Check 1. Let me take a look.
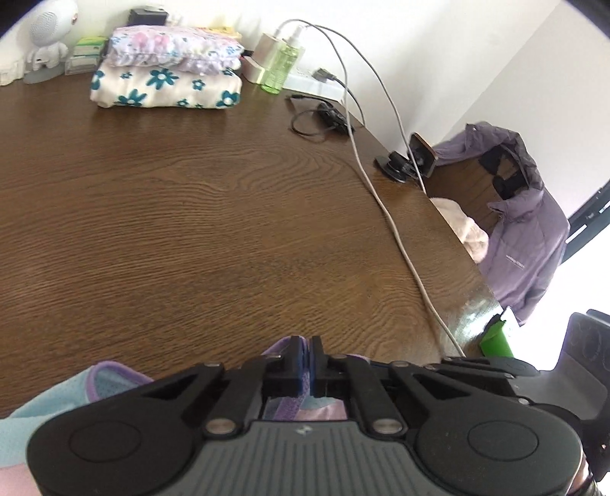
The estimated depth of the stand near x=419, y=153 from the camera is 411 millimeters.
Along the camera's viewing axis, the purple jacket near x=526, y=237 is 578 millimeters out.
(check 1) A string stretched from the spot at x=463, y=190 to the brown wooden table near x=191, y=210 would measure 777 millimeters.
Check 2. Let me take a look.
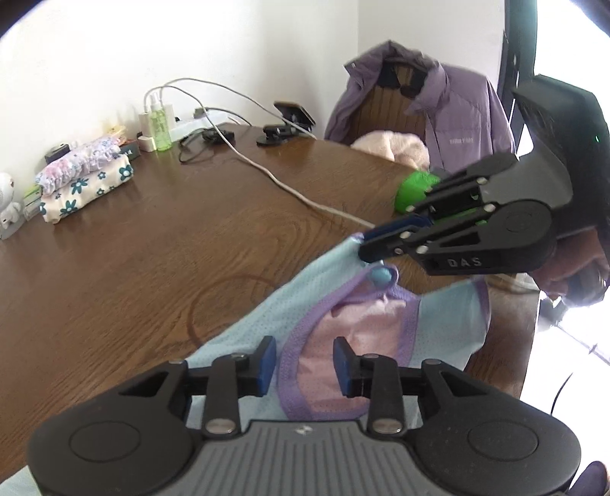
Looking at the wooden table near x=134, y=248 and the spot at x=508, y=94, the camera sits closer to the wooden table near x=134, y=248.
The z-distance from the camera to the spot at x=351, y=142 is 834 millimeters.
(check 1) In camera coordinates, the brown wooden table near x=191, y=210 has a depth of 199 millimeters.
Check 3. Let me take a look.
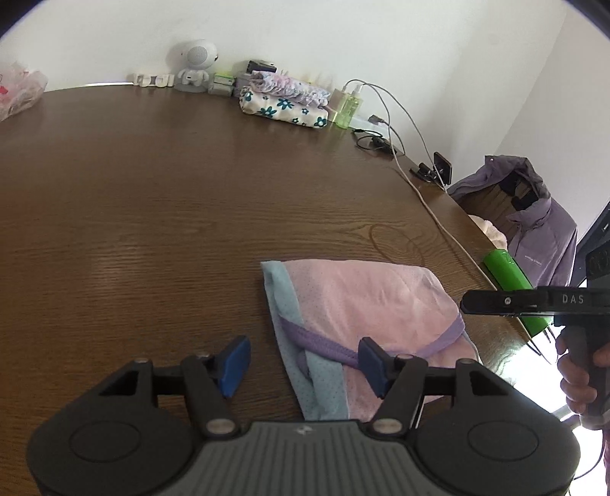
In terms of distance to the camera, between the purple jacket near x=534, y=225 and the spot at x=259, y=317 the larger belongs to the purple jacket near x=534, y=225.
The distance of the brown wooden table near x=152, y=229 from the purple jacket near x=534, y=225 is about 992 millimeters.
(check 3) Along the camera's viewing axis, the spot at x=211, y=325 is 171 millimeters out.
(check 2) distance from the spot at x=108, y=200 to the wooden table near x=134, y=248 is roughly 177 millimeters
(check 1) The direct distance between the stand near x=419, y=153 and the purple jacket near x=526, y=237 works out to 445 millimeters.
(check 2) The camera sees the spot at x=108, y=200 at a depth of 354 millimeters.
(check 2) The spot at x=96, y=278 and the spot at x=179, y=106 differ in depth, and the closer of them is the spot at x=96, y=278.
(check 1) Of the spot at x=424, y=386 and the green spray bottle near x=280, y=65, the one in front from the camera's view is the spot at x=424, y=386.
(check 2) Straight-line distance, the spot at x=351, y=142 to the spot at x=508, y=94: 681 millimeters.
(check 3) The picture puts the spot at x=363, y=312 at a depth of 191 millimeters.
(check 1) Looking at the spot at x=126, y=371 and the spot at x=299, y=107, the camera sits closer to the spot at x=126, y=371.
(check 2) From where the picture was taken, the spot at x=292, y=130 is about 475 millimeters away.
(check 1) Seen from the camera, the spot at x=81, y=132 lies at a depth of 185 millimeters.
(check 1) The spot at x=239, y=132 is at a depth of 285 millimeters.
